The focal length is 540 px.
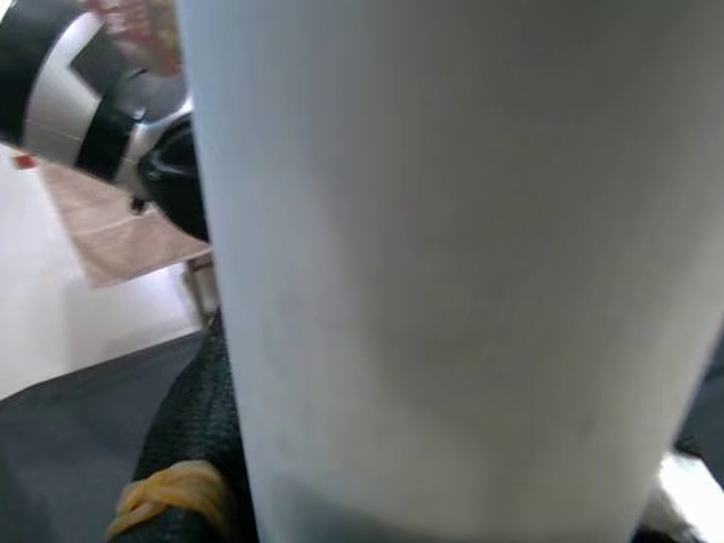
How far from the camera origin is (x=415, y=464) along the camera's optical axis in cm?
5.7

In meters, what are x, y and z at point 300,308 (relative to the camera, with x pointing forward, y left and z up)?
(0.052, 0.006, -0.004)

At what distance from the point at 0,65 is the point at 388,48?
8.95 inches

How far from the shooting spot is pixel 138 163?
23.5 centimetres

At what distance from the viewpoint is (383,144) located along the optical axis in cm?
4.2

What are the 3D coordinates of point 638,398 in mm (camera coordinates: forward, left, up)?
(55, -27, -13)

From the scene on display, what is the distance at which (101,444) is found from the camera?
0.33 metres

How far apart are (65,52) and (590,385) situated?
236mm

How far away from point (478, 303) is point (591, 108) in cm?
1.8

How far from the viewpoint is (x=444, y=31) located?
0.124 ft

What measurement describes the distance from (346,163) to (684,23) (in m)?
0.03

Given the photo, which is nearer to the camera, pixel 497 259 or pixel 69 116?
pixel 497 259

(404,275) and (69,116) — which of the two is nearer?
(404,275)

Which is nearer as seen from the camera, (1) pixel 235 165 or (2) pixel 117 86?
(1) pixel 235 165

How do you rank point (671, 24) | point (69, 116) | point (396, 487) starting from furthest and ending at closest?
point (69, 116) > point (396, 487) > point (671, 24)

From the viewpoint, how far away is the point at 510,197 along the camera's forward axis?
4.3 cm

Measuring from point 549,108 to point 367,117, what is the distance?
0.044 ft

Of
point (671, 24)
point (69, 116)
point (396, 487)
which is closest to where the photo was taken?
point (671, 24)

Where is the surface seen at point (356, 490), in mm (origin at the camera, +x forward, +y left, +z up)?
(61, 1, -25)

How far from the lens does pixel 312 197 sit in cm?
4.6

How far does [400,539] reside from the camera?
6.3 cm

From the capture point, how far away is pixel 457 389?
0.171 feet
